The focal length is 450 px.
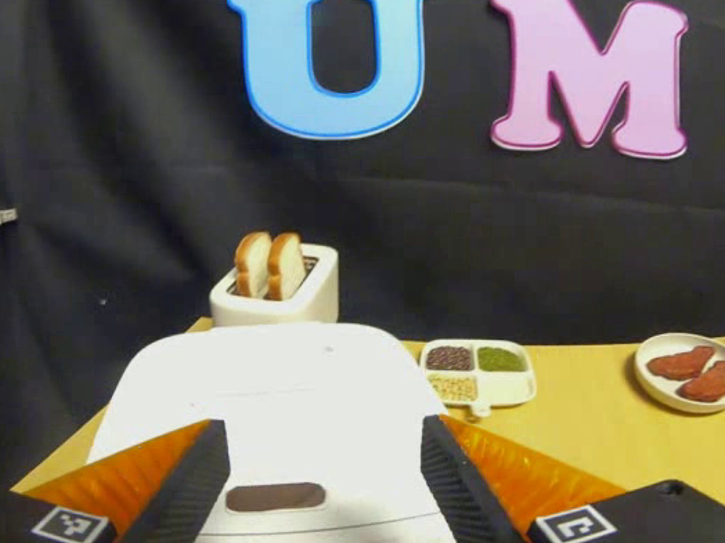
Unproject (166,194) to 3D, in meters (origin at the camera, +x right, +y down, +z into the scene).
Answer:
(-0.331, -0.145, 0.685)

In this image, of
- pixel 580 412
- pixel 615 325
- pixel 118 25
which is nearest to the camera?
pixel 580 412

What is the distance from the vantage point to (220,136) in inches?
25.16

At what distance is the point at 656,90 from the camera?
54.9cm

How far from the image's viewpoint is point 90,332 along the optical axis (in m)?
0.79

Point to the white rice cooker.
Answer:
(262, 394)

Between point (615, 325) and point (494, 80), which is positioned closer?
point (494, 80)

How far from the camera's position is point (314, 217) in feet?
2.25

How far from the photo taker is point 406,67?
0.58m

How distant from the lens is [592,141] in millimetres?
598

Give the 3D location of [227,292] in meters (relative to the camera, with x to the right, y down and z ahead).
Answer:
(-0.161, 0.031, 0.515)

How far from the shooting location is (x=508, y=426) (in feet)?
1.62

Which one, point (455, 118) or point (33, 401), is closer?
point (455, 118)

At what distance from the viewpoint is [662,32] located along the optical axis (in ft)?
1.65

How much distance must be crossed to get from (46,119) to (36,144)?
0.196ft

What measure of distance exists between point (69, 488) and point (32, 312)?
0.91 m

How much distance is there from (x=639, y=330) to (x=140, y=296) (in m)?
0.95

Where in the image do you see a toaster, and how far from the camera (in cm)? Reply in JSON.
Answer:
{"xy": [277, 311], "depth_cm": 48.9}

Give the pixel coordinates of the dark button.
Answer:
(276,498)

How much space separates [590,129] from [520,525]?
674 mm
